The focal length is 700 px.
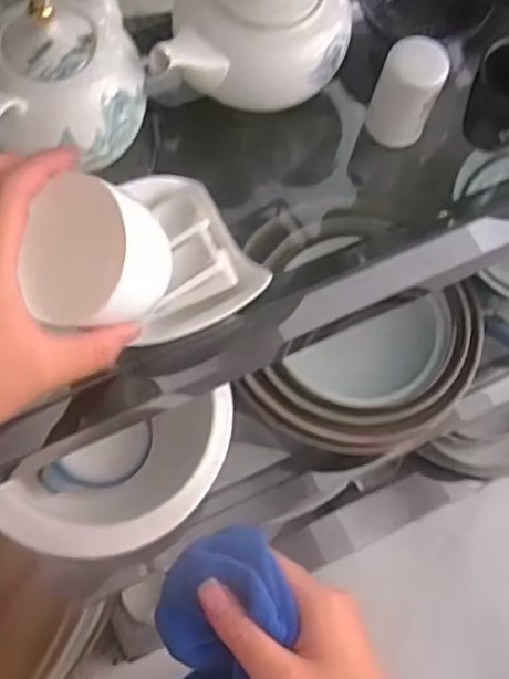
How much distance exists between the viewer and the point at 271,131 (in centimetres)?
93.2

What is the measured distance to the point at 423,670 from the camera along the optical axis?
1346mm

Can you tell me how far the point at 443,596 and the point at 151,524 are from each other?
90.9cm

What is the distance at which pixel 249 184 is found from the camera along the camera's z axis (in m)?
0.952

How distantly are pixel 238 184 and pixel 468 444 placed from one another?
65.8 cm

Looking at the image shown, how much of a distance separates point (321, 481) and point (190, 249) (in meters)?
0.746

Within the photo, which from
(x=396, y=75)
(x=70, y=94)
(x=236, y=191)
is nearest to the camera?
(x=70, y=94)

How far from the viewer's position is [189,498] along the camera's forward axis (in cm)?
68.4

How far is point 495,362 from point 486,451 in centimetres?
38.0

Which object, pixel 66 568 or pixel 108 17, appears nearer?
pixel 108 17

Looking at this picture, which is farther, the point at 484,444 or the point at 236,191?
the point at 484,444

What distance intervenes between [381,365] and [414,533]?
709 millimetres

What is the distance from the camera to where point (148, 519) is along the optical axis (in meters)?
0.682

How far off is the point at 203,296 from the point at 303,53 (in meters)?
0.206

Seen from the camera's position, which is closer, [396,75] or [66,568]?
[396,75]

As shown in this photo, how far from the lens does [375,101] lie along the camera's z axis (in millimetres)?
597

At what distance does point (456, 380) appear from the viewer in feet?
2.634

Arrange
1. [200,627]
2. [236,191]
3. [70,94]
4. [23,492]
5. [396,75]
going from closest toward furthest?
[200,627]
[70,94]
[396,75]
[23,492]
[236,191]

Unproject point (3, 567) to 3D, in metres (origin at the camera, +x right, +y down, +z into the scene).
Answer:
(-0.399, 0.364, 1.071)

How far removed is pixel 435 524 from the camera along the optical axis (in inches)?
55.33

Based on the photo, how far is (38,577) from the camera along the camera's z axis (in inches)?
43.02

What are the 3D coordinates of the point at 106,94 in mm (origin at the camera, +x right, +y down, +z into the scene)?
(-110, -181, 521)

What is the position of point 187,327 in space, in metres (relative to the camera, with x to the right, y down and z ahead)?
(-0.049, -0.008, 0.510)
